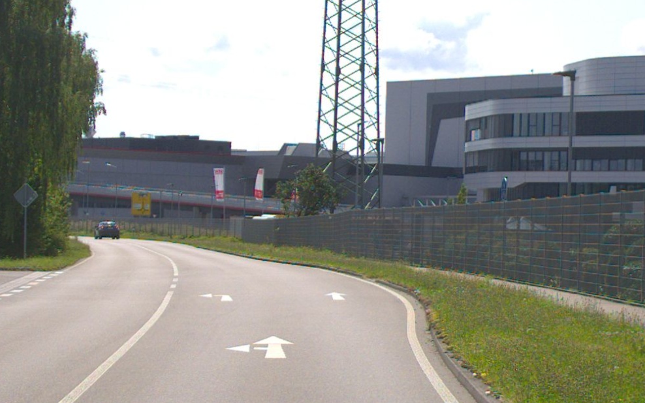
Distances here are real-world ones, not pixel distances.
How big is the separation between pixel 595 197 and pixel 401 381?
2757 cm

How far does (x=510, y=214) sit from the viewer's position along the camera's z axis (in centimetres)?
6300

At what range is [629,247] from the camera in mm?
44088

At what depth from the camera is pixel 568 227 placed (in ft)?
172

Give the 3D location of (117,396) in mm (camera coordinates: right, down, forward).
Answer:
(-1790, 1695, 19539)

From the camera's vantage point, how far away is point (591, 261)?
160ft

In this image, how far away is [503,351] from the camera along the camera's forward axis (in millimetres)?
22840

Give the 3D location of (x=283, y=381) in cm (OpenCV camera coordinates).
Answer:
(-38, 171, 2131)

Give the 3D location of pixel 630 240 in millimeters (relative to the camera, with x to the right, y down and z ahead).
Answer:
(6033, 764, 43684)

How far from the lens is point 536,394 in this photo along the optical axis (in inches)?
708

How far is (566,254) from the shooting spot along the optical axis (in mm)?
52587

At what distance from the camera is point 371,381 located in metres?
21.6

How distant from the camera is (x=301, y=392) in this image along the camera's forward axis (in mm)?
20272

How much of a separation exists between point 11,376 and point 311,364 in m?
3.76
